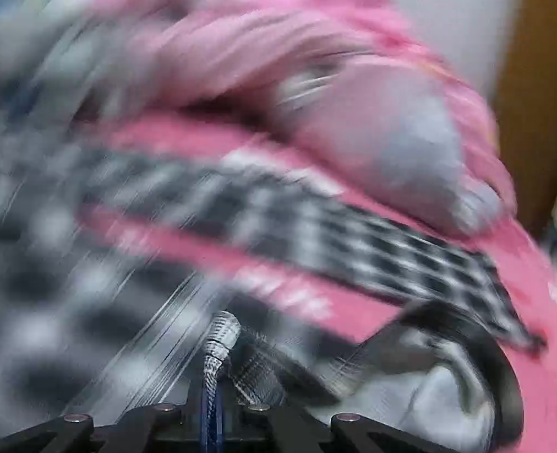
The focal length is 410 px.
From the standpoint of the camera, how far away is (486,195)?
29.45 inches

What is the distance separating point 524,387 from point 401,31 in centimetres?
99.9

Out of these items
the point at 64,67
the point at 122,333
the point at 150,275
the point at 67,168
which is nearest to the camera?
the point at 122,333

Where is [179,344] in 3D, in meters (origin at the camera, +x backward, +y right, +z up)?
(-0.203, -0.051, -0.061)

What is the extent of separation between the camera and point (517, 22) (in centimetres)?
177.4

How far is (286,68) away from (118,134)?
1.105 ft

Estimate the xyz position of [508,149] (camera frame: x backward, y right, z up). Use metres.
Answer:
(-2.071, 1.328, 0.483)

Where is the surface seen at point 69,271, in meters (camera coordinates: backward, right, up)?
(-0.223, -0.125, -0.025)

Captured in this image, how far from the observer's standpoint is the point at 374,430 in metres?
0.077

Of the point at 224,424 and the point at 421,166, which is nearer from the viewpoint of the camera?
the point at 224,424

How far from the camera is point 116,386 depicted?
0.538 feet

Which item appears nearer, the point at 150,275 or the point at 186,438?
the point at 186,438

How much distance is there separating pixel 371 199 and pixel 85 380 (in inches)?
21.06

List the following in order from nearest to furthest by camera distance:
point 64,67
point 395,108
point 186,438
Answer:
point 186,438 < point 64,67 < point 395,108

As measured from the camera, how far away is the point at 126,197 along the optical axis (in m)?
0.358

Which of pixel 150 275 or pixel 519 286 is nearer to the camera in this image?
pixel 150 275

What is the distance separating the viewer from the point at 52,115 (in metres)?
0.549

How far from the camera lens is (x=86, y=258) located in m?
0.240

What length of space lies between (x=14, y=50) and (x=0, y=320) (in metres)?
0.539

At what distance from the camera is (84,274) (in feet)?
0.745

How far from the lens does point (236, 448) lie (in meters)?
0.083

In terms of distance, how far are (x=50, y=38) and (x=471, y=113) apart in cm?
88.3

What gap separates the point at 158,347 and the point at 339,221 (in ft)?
1.099
